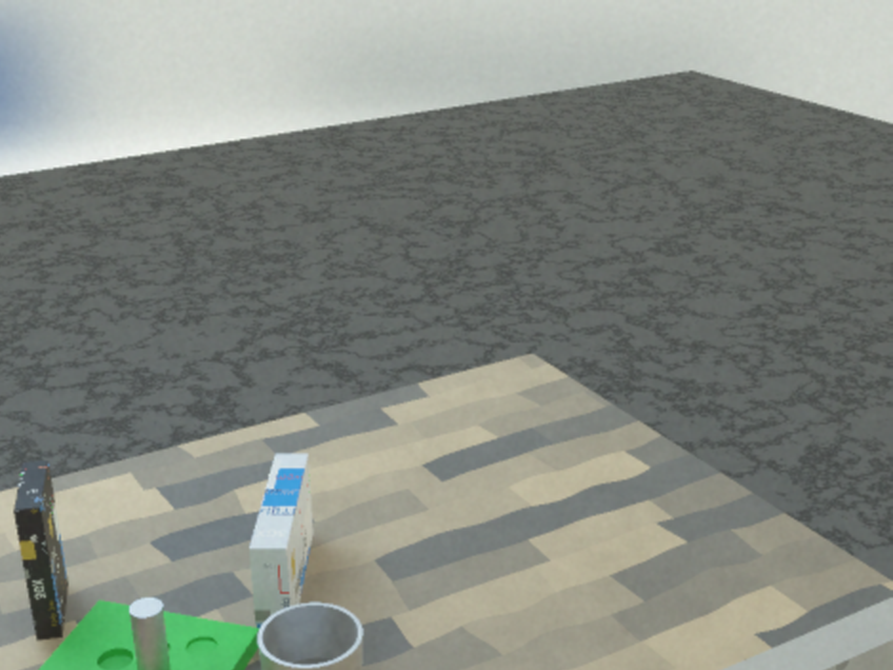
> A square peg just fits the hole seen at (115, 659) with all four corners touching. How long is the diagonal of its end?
About 3 centimetres.
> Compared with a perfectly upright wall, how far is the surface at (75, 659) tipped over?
About 90°.
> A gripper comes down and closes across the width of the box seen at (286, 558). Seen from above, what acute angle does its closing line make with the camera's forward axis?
About 89°.
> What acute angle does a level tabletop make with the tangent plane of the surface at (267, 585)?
About 90°.
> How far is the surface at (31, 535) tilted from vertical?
About 0°.
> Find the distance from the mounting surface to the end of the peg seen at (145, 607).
About 6 centimetres.
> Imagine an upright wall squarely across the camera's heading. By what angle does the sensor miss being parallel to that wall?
About 24°.
